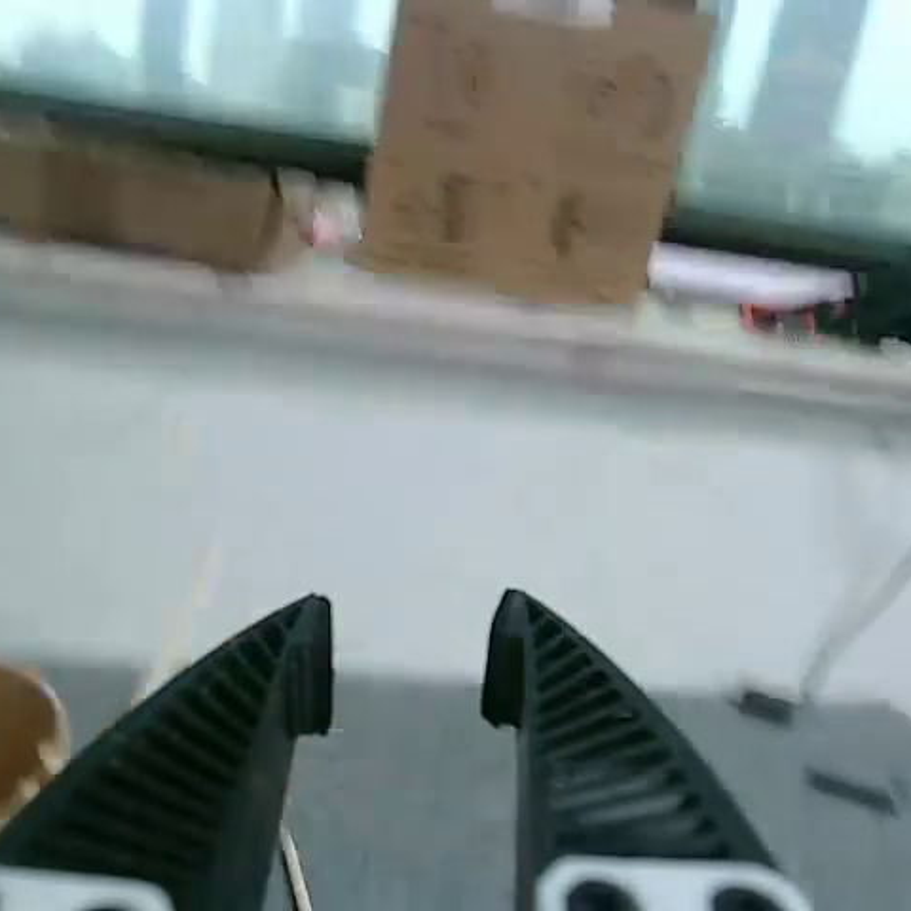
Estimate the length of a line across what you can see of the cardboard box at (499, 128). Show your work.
Actual size ≈ 16.7 cm
Endpoints: (382, 106), (678, 164)
Apparent size = sqrt((678 - 382)^2 + (164 - 106)^2) = 302 px
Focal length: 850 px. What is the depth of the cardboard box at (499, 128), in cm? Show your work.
Distance = focal length * actual size / apparent size = 850 * 16.7 / 302 = 47.0 cm
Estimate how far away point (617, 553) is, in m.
0.56
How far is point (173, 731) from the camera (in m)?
0.10
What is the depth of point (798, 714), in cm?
62.0
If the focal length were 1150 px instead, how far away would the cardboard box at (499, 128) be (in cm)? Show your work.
Distance = focal length * actual size / apparent size = 1150 * 16.7 / 302 = 63.6 cm
